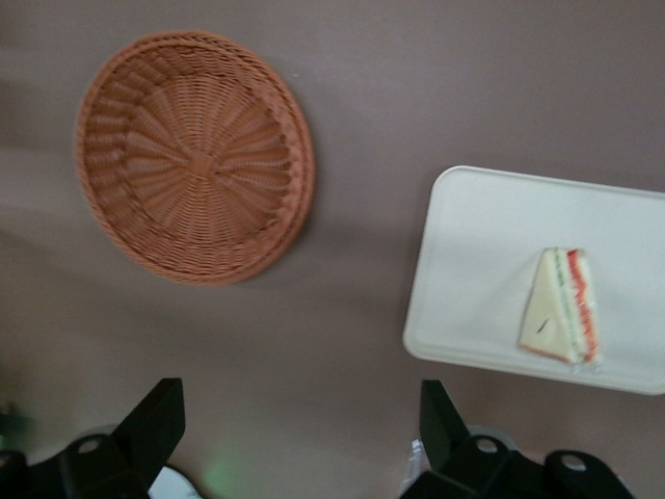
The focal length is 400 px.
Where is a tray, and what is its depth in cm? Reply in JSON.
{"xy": [478, 270], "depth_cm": 53.2}
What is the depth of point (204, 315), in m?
0.59
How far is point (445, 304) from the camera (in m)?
0.55
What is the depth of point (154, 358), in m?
0.61
